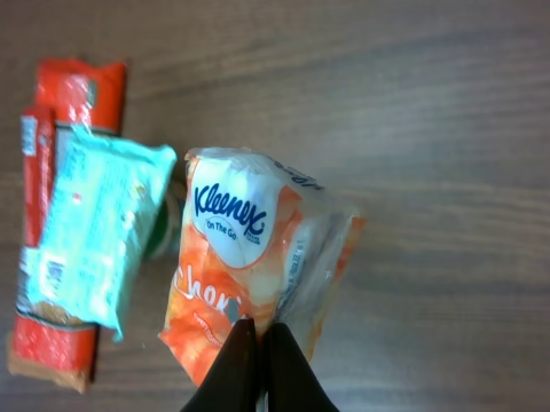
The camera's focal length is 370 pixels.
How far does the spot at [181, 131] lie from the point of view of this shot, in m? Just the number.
0.337
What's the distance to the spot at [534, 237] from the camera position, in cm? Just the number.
27.9
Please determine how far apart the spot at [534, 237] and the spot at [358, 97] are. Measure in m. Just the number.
0.170
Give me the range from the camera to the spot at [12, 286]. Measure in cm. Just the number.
38.1
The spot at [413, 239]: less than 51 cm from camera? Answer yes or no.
Yes
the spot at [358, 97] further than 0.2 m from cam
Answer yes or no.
Yes
